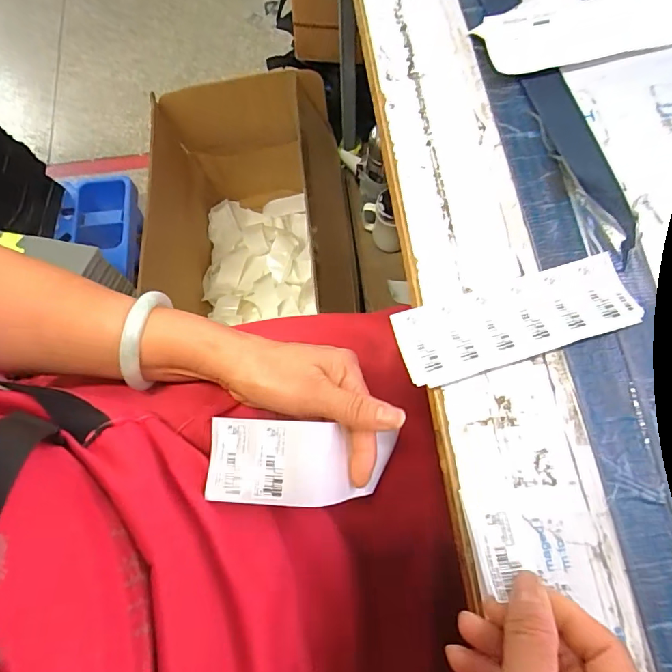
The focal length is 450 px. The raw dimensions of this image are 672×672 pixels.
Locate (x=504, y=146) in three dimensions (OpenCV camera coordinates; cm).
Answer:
(13.8, -15.5, 37.1)

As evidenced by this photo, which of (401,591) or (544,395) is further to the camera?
(401,591)

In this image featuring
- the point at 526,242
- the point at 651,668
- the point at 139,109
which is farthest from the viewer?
the point at 139,109

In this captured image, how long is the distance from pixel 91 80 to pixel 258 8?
0.588 m

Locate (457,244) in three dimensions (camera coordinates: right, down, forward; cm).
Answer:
(9.2, -7.0, 34.2)

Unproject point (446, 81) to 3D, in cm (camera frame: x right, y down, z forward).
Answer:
(9.6, -22.1, 39.2)

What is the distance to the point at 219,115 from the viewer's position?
3.061 feet

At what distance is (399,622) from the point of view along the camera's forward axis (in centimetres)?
34.8

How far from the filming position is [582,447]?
11.50 inches

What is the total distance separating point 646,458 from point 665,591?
0.075 meters

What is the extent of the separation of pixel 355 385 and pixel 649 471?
19.2cm

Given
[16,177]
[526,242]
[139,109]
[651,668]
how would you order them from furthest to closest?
[139,109], [16,177], [526,242], [651,668]

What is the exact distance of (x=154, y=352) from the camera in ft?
0.980

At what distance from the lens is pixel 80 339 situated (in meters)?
0.300

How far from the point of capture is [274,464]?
0.931ft

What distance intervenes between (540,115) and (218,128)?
77.3 centimetres

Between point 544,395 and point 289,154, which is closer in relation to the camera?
point 544,395

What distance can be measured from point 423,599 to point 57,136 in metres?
1.517

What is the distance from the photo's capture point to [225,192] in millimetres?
1152

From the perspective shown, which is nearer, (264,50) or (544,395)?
(544,395)

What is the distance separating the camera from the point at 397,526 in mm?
377

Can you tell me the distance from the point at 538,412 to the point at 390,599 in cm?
19.0

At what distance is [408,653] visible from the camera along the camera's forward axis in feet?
1.104
